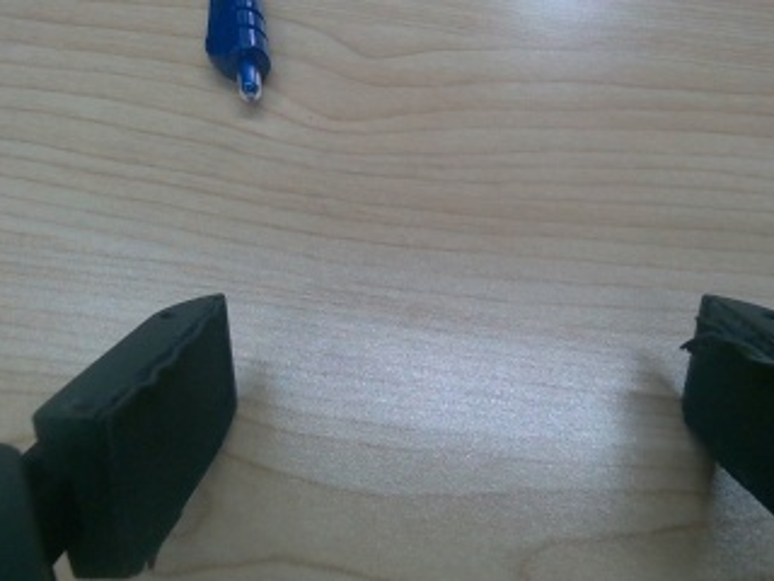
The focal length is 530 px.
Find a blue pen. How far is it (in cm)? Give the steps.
Location: (238, 39)
Edges: (206, 50), (267, 50)
Span in the image = 267 - 206 = 61 px
Actual span ≈ 1.7 cm
Depth = focal length * actual span / span in the image = 530 * 1.7 / 61 = 14.8 cm
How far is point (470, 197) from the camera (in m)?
0.123
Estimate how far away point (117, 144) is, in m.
0.132
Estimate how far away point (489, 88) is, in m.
0.140
